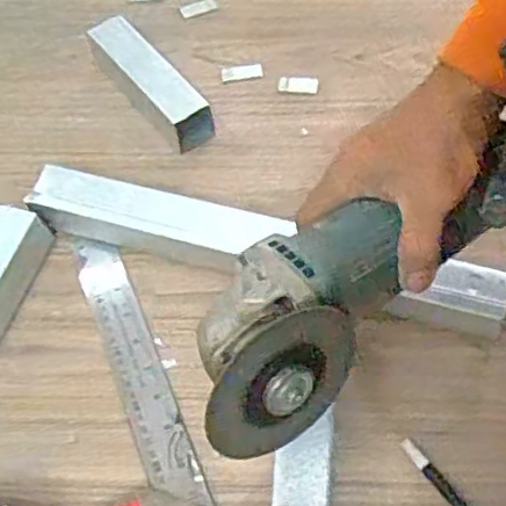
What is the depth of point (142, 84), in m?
0.64
